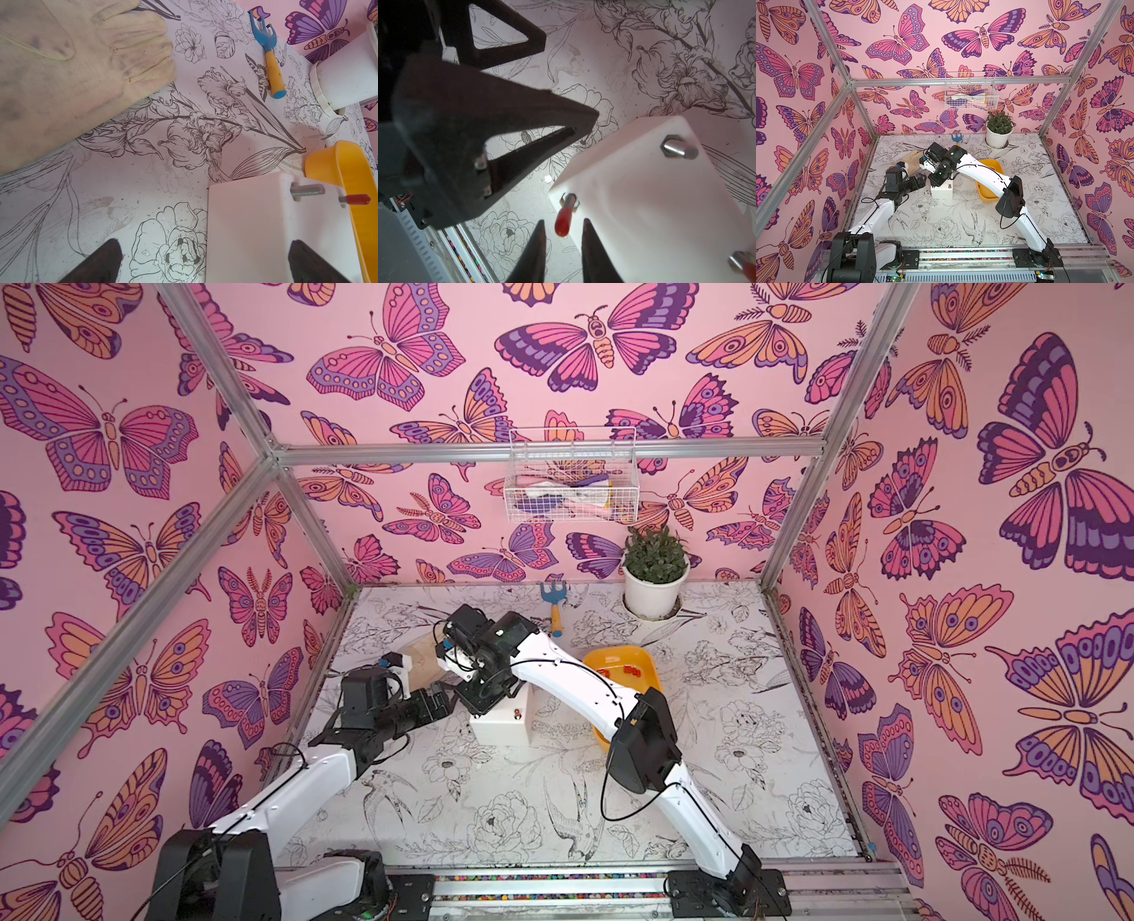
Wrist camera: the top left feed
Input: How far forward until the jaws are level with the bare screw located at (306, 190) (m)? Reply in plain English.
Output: In the pointing direction, the distance still to close between the jaws and the bare screw located at (306, 190) is 0.040 m.
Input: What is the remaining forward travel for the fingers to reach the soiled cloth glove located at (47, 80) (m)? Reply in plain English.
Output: The forward offset of the soiled cloth glove located at (47, 80) from the gripper's fingertips along the tool axis is 0.104 m.
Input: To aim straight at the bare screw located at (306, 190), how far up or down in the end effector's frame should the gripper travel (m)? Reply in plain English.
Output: For the arm to point straight at the bare screw located at (306, 190), its up/down shift in the gripper's own frame is 0.006 m up.
